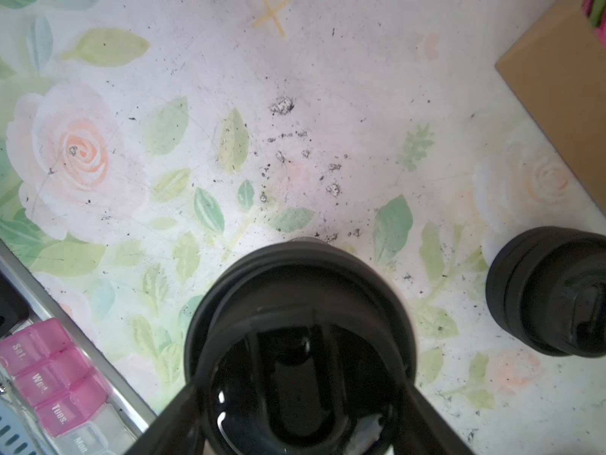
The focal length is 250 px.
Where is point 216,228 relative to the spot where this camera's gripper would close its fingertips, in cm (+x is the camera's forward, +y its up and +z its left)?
(11.2, 5.3, 7.0)

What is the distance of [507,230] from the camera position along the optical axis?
20.8 centimetres

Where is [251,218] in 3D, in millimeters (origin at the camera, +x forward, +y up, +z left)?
(205, 6, 42)

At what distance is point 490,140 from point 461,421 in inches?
8.94

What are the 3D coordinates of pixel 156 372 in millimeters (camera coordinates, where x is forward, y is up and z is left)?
(219, -120, 130)

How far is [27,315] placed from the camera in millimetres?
209

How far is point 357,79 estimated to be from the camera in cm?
19.4

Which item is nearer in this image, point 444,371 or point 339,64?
point 339,64

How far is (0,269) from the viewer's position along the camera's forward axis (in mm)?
206

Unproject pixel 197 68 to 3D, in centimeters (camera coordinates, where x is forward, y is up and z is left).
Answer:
(19.3, 11.0, 7.9)

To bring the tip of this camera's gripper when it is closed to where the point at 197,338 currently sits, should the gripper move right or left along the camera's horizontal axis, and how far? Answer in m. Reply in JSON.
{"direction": "left", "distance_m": 0.038}

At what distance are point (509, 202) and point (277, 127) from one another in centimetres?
19.2

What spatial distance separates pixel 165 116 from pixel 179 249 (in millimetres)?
96

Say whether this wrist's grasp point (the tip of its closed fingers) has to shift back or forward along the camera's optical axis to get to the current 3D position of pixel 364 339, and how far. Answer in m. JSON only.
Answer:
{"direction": "back", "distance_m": 0.017}

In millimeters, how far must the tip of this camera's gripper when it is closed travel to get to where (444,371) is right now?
189

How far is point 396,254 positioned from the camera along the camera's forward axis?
209mm

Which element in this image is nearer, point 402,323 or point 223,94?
point 402,323

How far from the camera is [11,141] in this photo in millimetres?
197

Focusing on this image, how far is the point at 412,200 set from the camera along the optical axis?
0.204 meters

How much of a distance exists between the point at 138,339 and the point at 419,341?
0.244 meters

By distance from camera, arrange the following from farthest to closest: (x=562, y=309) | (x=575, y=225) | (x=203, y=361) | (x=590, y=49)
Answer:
(x=575, y=225)
(x=562, y=309)
(x=590, y=49)
(x=203, y=361)

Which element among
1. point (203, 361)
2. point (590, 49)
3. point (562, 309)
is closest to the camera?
point (203, 361)

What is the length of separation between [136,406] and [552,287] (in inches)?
13.43

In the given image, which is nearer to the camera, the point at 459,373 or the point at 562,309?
the point at 562,309

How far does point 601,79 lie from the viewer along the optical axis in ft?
0.490

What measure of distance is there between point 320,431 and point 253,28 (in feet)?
0.751

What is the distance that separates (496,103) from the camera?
197mm
